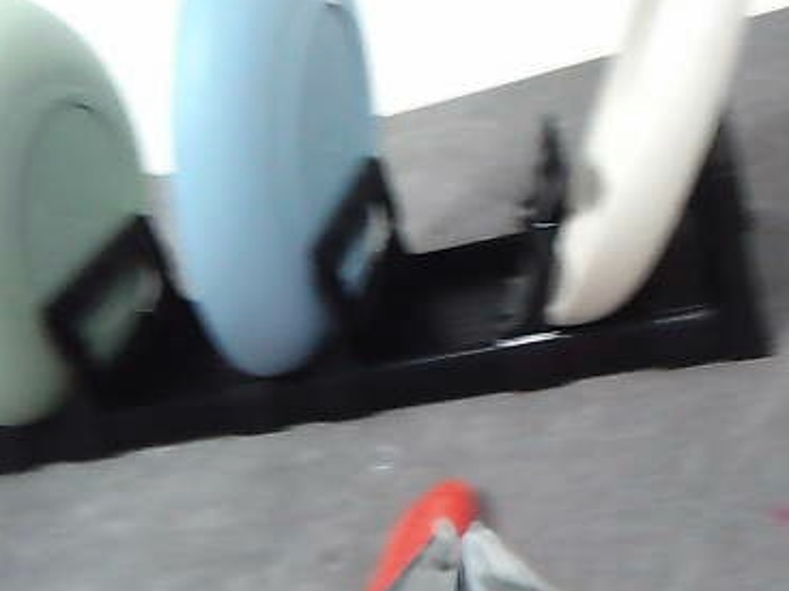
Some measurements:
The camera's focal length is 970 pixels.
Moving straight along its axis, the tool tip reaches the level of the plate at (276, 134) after 23.4 cm.
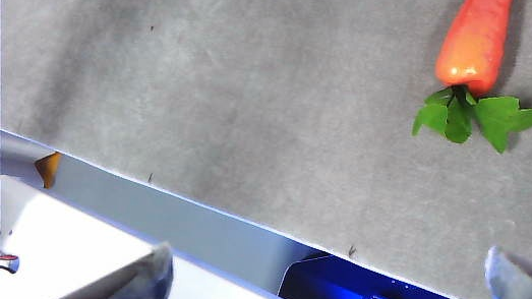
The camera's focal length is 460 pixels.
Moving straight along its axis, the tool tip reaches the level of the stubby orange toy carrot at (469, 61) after 18.8 cm.
